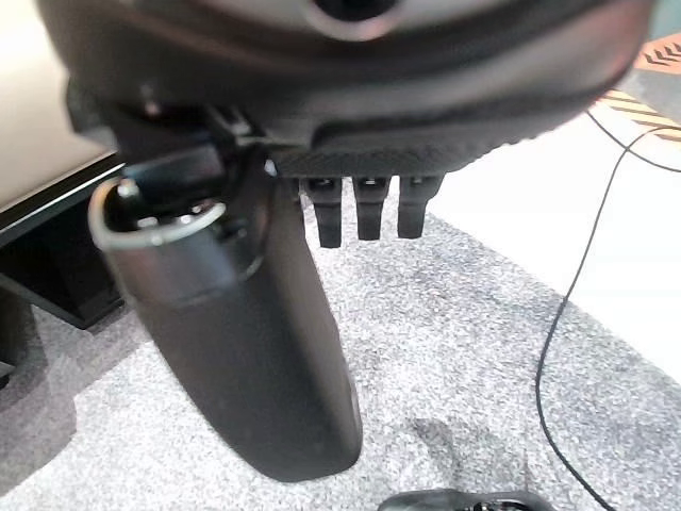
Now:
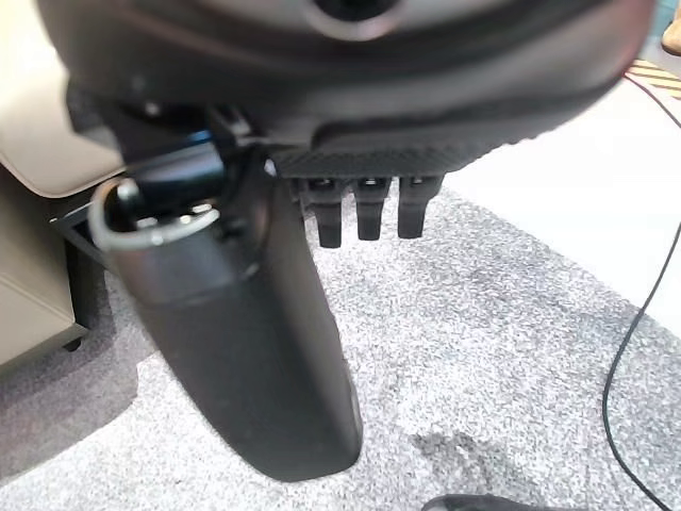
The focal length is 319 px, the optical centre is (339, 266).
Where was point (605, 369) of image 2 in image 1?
[536, 356]
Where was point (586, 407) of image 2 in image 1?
[521, 393]
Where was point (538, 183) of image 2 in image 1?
[473, 183]
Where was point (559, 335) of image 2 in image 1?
[494, 328]
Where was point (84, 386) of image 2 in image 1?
[17, 427]
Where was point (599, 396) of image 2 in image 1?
[532, 382]
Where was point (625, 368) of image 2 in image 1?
[553, 354]
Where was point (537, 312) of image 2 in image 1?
[475, 307]
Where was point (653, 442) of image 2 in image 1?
[581, 420]
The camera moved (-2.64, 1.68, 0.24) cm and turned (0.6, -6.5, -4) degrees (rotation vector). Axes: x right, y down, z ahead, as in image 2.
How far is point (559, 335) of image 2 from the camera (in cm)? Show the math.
Same point in image 1: (494, 328)
Lens distortion: small
Corrected for the turn = (494, 328) rotated by (-0.6, 6.5, 4) degrees = (537, 348)
Disparity in x = 537 - 559 = -22 px
Pixels from centre = 537 - 339 = 198 px
Depth = (focal length × move right - pixels from centre × move ahead) / disparity = (319 × (-2.64) - 198 × 0.24) / (-22) = (-842.16 - 47.52) / (-22) = -889.68 / (-22) = 40.4 cm
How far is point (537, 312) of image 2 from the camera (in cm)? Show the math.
Same point in image 1: (475, 307)
Lens distortion: small
Corrected for the turn = (475, 307) rotated by (-0.6, 6.5, 4) degrees = (517, 324)
Disparity in x = 517 - 537 = -20 px
Pixels from centre = 517 - 339 = 178 px
Depth = (focal length × move right - pixels from centre × move ahead) / disparity = (319 × (-2.64) - 178 × 0.24) / (-20) = (-842.16 - 42.72) / (-20) = -884.88 / (-20) = 44.2 cm
